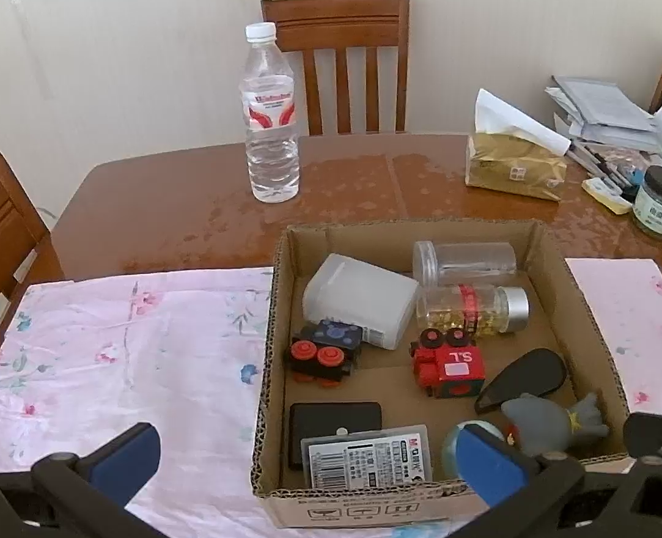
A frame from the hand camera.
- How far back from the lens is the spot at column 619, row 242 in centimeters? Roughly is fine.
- about 50 cm
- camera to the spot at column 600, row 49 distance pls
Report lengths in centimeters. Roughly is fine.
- about 115 cm
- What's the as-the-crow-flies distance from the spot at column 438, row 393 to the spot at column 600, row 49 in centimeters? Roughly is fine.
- about 140 cm
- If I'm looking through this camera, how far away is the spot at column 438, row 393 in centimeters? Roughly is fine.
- about 33 cm
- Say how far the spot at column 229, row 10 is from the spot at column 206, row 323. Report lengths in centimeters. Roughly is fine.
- about 102 cm
